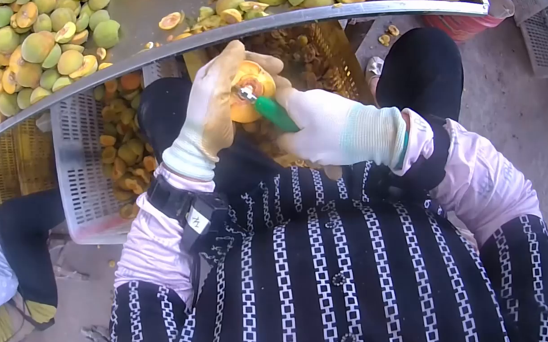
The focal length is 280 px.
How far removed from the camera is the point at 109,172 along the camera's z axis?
2.609ft

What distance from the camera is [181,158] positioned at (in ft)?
0.872

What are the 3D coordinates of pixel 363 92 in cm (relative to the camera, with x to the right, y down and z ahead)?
(19.7, -16.5, 55.3)

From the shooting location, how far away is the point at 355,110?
23.2cm

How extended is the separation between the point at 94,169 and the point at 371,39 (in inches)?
39.80

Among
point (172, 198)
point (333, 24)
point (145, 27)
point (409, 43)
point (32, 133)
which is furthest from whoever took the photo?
point (32, 133)

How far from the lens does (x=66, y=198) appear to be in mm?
605

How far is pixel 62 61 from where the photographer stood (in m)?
0.398

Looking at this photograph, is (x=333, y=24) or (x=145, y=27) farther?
(x=333, y=24)

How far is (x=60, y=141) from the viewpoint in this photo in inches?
23.81

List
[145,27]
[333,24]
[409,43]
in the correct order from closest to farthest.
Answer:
[409,43], [145,27], [333,24]

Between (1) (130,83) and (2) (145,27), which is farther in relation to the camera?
(1) (130,83)

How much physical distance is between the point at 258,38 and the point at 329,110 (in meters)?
0.676

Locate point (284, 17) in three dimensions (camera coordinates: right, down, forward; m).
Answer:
(0.025, -0.230, 0.371)

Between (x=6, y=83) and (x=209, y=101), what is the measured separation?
56.1 centimetres

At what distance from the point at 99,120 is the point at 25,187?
371 mm

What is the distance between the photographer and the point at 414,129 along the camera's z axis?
21.2 cm

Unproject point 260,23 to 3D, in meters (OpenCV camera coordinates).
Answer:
(-0.012, -0.222, 0.374)

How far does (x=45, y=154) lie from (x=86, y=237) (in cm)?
50.2

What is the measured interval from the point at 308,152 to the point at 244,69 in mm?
104

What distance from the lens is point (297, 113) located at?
0.248 meters

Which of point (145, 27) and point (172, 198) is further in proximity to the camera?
point (145, 27)

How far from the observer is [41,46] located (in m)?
0.358
